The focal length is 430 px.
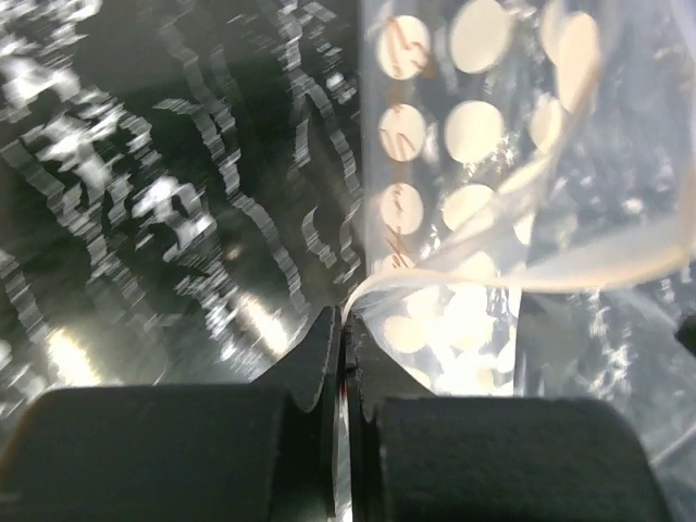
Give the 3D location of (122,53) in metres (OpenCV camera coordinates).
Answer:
(-0.128, -0.119, 0.236)

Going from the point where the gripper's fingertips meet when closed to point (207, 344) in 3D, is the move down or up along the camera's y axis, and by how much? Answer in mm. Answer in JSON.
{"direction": "down", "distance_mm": 31}

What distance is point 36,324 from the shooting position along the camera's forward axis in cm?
23.0

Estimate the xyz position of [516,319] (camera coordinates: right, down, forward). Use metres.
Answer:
(0.146, 0.048, 0.370)

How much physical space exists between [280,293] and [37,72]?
7.08 inches

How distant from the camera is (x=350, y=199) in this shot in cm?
29.6

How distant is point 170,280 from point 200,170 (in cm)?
6.9

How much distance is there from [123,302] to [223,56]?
0.160m

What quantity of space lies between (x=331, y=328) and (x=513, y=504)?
0.290 ft

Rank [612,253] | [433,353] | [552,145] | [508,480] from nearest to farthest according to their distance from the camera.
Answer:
[508,480] → [433,353] → [552,145] → [612,253]

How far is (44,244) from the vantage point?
229 millimetres

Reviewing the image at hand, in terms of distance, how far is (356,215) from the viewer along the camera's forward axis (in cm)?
29.9

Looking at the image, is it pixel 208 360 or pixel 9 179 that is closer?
pixel 9 179

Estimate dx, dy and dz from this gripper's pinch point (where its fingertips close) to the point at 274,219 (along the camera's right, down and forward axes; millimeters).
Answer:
(-47, -49, 128)

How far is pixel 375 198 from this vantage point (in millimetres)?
304

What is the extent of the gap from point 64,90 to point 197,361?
0.170m

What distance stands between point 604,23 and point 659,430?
0.417 metres

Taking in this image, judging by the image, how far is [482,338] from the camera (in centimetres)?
35.1

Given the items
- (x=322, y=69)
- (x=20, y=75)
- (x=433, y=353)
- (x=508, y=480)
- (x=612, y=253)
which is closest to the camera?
(x=508, y=480)

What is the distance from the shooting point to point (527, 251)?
1.221 ft

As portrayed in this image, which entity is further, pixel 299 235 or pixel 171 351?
pixel 299 235

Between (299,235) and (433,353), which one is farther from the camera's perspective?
(433,353)

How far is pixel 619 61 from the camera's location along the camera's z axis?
0.385m

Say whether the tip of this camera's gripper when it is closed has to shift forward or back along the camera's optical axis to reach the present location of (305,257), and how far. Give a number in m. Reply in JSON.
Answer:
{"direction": "forward", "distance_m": 0.138}

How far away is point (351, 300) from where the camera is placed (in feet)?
0.993

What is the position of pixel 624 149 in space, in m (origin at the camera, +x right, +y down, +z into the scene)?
(0.263, -0.110, 0.401)

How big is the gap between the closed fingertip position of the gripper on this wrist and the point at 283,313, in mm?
142
